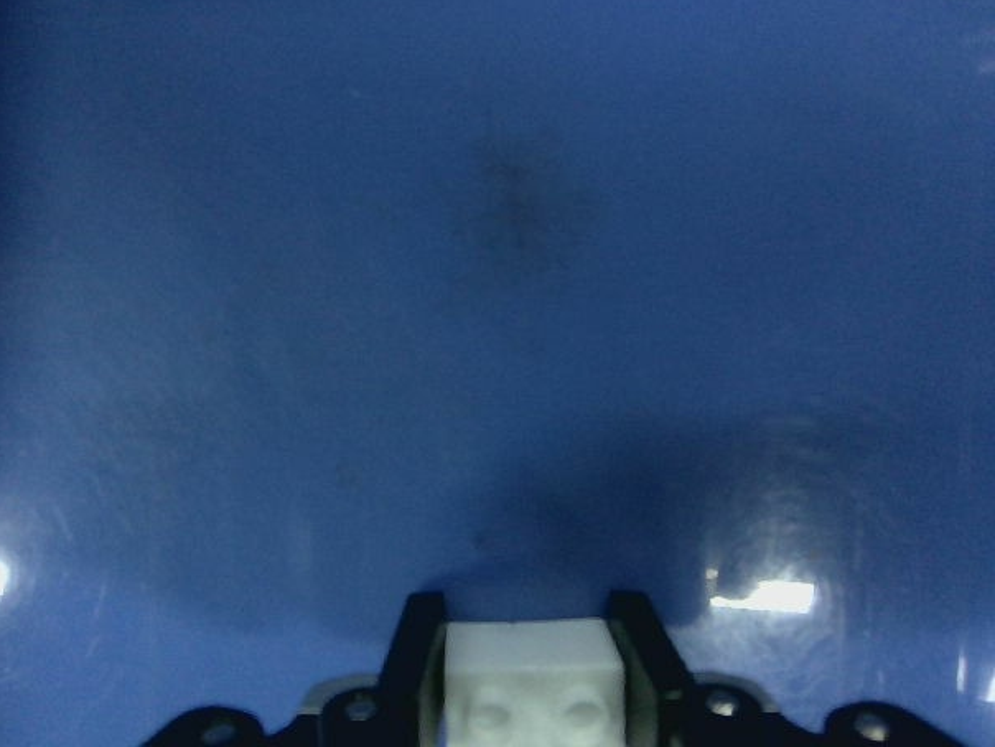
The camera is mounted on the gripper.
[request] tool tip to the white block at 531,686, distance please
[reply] 2.2 centimeters
